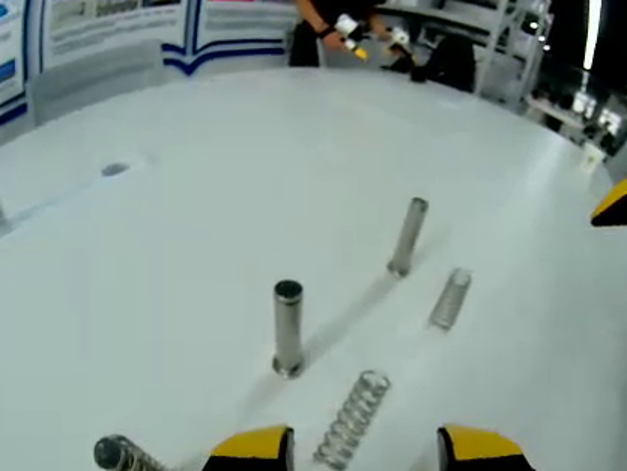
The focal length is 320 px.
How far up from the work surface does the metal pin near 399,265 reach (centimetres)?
Its top is 5.7 centimeters up.
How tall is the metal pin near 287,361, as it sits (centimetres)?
It stands 5.7 centimeters high.
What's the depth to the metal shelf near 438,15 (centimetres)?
It's roughly 158.4 centimeters from the lens.
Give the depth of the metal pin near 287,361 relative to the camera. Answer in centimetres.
The depth is 14.8 centimeters.
